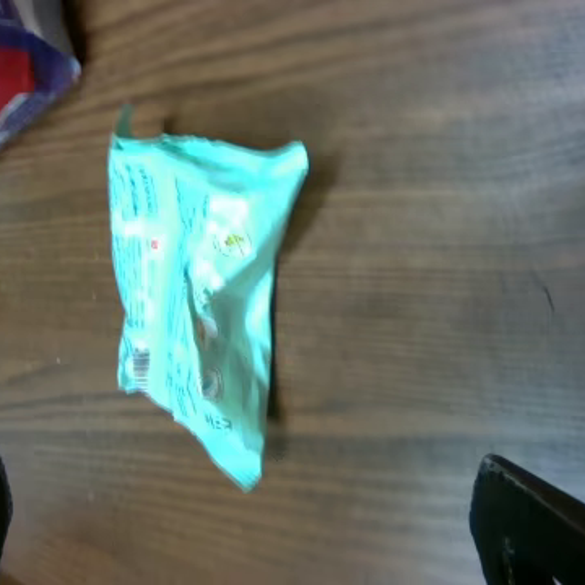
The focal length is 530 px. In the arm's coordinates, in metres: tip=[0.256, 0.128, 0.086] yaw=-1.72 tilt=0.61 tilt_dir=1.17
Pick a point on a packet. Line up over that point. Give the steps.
Packet: pixel (200, 192)
Where the gripper would land: (404, 328)
Gap right in the picture ≈ -0.059 m
Gap up in the picture ≈ 0.043 m
Picture right, in the arm's axes = (cos(yaw), sin(yaw)) = (cos(-1.72), sin(-1.72)) = (-0.149, -0.989)
Picture up, in the arm's axes = (-sin(yaw), cos(yaw)) = (0.989, -0.149)
Move = gap right · picture right + gap up · picture up = -0.059 · (-0.149, -0.989) + 0.043 · (0.989, -0.149) = (0.051, 0.052) m
New position = tip + move = (0.256, 0.128) + (0.051, 0.052) = (0.307, 0.180) m
Length of the move = √(0.051² + 0.052²) = 0.073 m
Lined up to begin with (within 0.02 m)? 0.073 ≥ 0.02, so no
